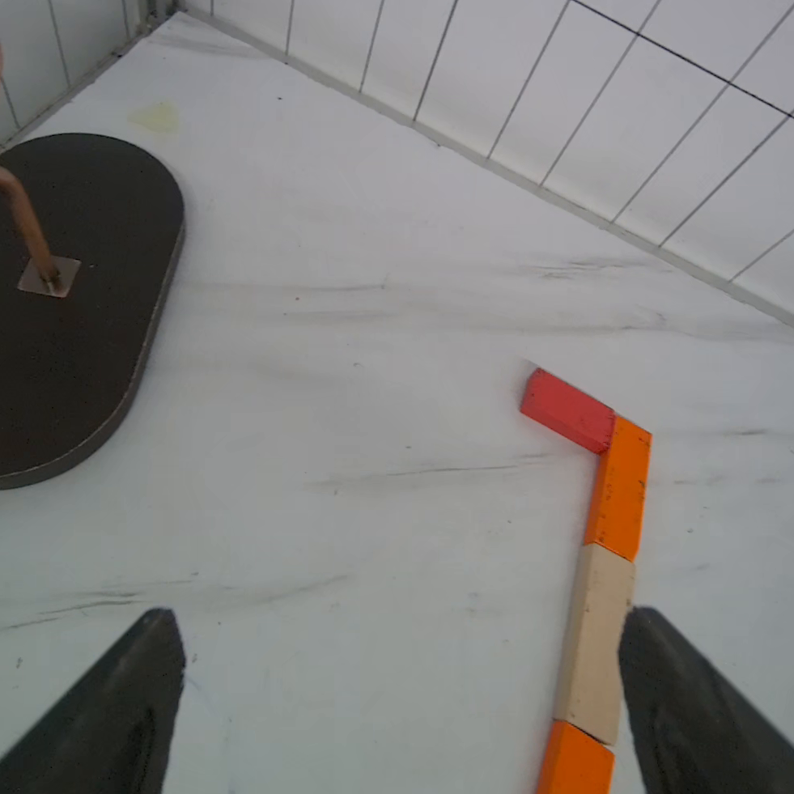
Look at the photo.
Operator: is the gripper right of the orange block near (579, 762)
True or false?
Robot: False.
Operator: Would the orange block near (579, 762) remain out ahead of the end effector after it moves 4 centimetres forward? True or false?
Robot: True.
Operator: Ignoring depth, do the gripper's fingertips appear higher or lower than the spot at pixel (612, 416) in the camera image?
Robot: Lower.
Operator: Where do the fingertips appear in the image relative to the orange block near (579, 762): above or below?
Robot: Above.
